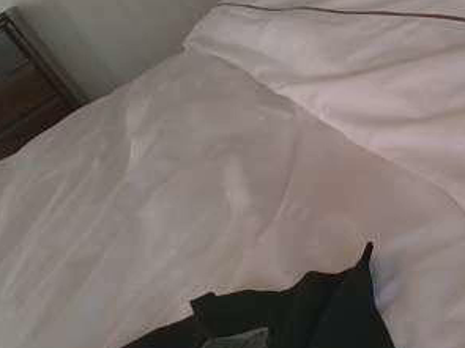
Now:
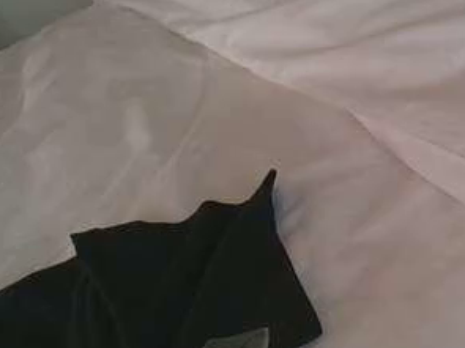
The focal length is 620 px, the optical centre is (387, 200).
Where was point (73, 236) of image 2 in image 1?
[191, 301]
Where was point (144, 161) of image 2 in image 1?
[246, 222]
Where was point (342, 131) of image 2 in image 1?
[431, 201]
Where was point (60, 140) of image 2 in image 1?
[167, 196]
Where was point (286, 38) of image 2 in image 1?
[374, 106]
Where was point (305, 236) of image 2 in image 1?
[402, 311]
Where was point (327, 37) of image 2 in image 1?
[414, 108]
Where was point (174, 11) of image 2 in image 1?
[263, 65]
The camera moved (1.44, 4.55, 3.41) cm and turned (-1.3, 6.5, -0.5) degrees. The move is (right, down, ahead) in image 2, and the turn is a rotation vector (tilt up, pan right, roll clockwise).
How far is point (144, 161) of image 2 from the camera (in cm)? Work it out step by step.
Match in image 1: (246, 222)
Lens distortion: small
With the camera's turn undone = (246, 222) rotated by (1.3, -6.5, 0.5) degrees = (170, 207)
Shift in y = 207 − 161 = 46 px
Pixels from centre = 207 − 200 = 7 px
Depth = (focal length × move down − pixels from centre × move ahead) / shift = (620 × 4.55 − 7 × 3.41) / 46 = (2821 − 23.87) / 46 = 2797.13 / 46 = 60.8 cm
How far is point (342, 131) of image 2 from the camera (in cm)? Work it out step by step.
Match in image 1: (431, 201)
Lens distortion: small
With the camera's turn undone = (431, 201) rotated by (1.3, -6.5, 0.5) degrees = (361, 187)
Shift in y = 187 − 131 = 56 px
Pixels from centre = 187 − 200 = -13 px
Depth = (focal length × move down − pixels from centre × move ahead) / shift = (620 × 4.55 − (-13) × 3.41) / 56 = (2821 − (-44.33)) / 56 = 2865.33 / 56 = 51.2 cm
